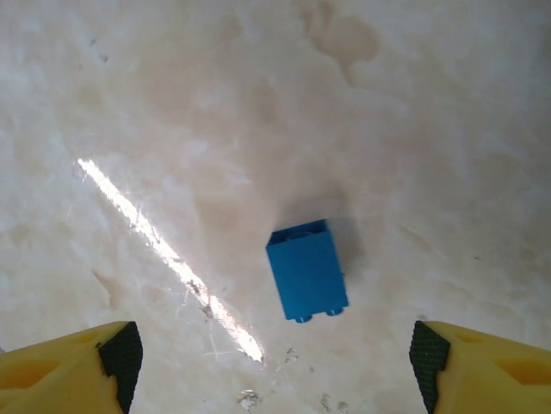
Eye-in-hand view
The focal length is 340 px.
<question>Can I get the width of the blue lego?</question>
<answer>Just about 3.1 cm.</answer>
<question>Work out how long the blue lego is.</question>
<answer>Around 4.7 cm, longest side.</answer>
